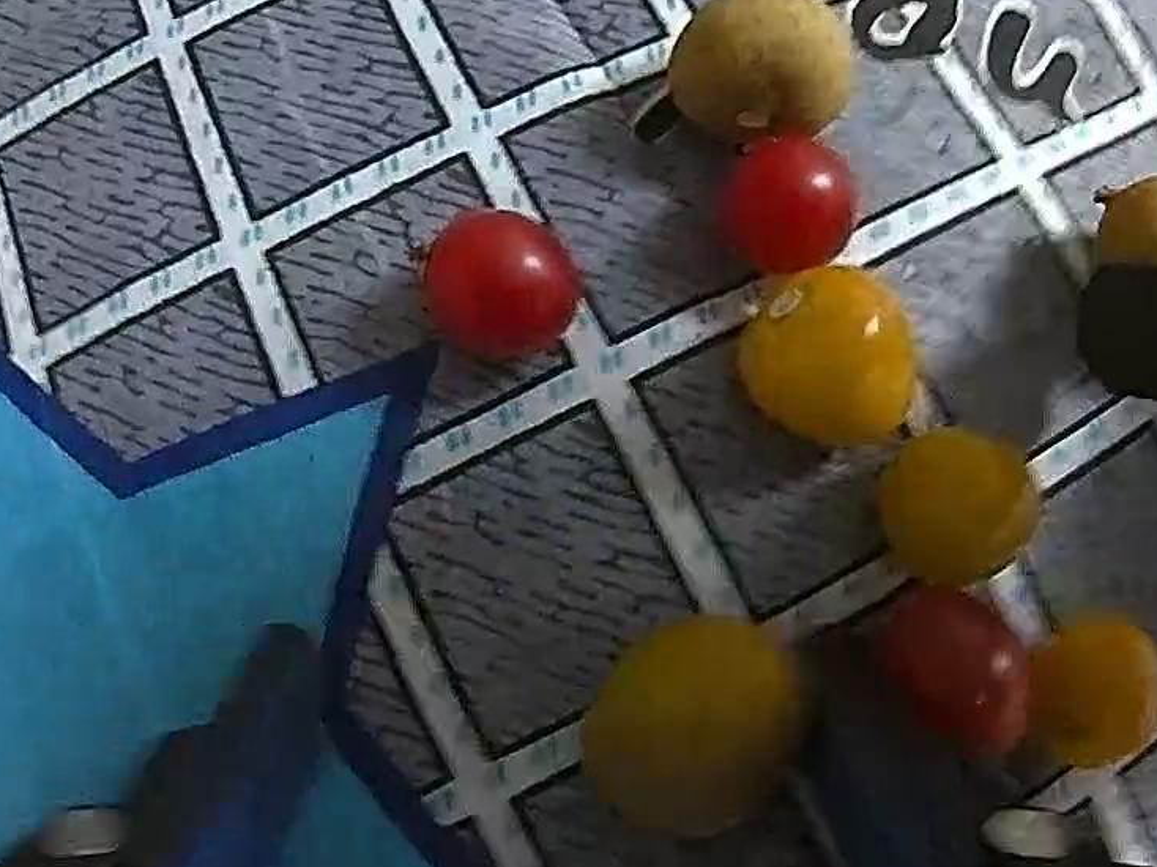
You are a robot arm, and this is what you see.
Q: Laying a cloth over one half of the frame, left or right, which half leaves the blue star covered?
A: Left.
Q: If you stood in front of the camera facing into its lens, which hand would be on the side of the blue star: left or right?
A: Right.
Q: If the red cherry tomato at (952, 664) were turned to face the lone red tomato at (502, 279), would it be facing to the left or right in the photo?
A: Left.
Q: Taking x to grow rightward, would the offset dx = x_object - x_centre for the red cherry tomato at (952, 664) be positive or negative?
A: Positive.
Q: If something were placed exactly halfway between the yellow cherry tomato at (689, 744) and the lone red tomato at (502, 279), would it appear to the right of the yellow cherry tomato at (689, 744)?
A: No.
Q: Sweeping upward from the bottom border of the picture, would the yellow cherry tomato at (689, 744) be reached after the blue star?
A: No.
